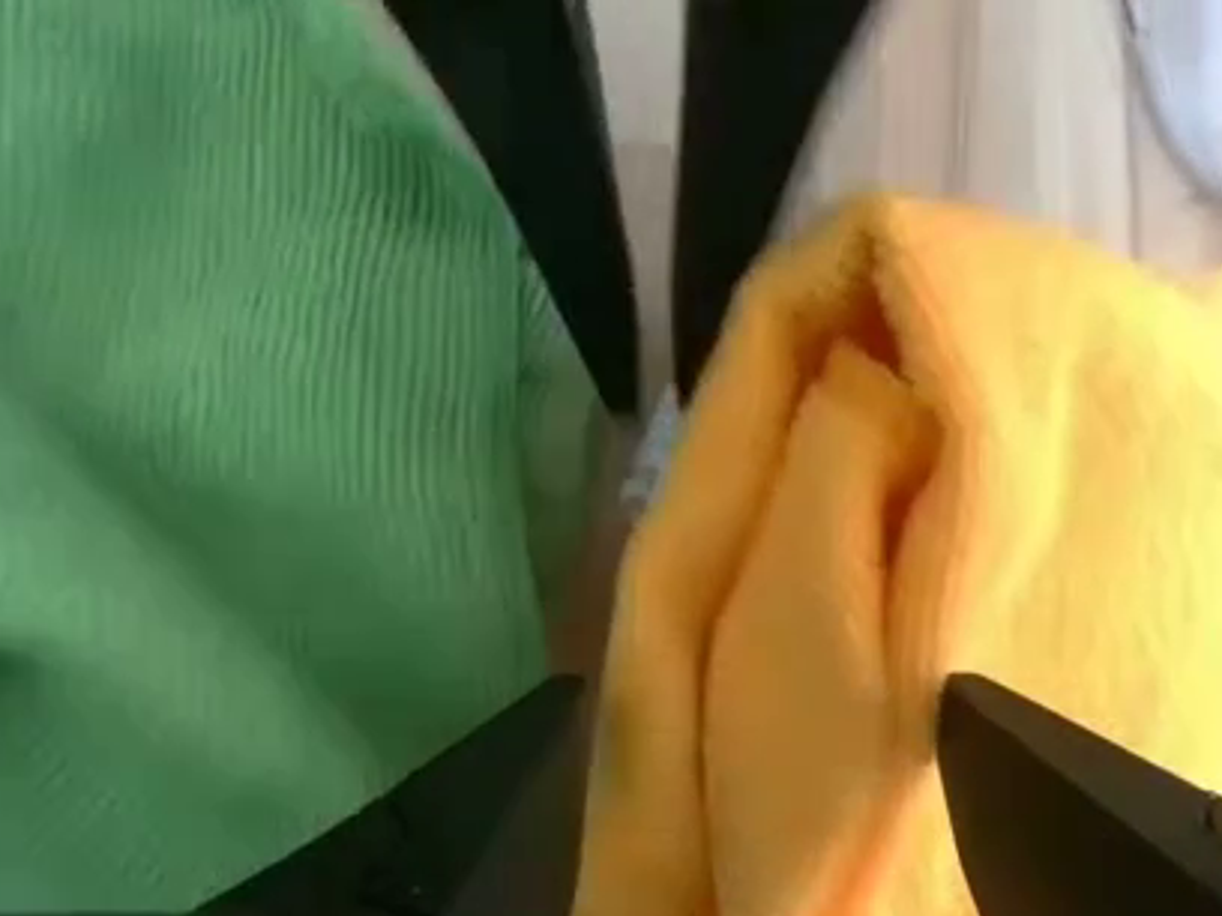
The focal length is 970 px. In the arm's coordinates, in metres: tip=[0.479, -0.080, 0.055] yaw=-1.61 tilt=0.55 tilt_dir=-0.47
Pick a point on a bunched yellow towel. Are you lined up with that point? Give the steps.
Bunched yellow towel: pixel (935, 570)
Spot straight below the gripper: (780, 707)
Offset right in the image ~ 0.013 m
Offset up in the image ~ 0.015 m
Image right, in the arm's axes = (cos(yaw), sin(yaw)) = (cos(-1.61), sin(-1.61)) = (-0.039, -0.999)
Image up, in the arm's axes = (-sin(yaw), cos(yaw)) = (0.999, -0.039)
Move = offset right * image right + offset up * image up = 0.013 * (-0.039, -0.999) + 0.015 * (0.999, -0.039) = (0.014, -0.014) m
New position = tip + move = (0.479, -0.080) + (0.014, -0.014) = (0.493, -0.094) m
Distance to move = sqrt(0.014**2 + (-0.014)**2) = 0.01980 m
Lined up (within 0.02 m)? 0.01980 < 0.02, so yes
